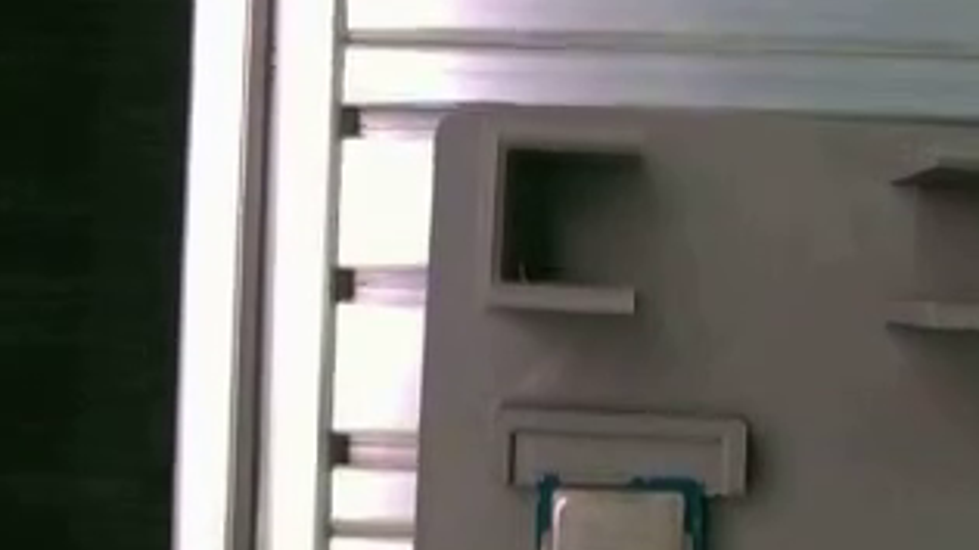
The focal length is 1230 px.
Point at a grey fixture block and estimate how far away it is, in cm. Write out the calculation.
Location: (548, 445)
Endpoints: (497, 445), (748, 457)
Size in the image = √((748 - 497)² + (457 - 445)²) = 251 px
Real size ≈ 5.7 cm
Depth = focal length · real size / size in the image = 1230 · 5.7 / 251 = 27.9 cm
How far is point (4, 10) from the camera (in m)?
1.162
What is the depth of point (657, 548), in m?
0.276
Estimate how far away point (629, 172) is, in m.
0.294
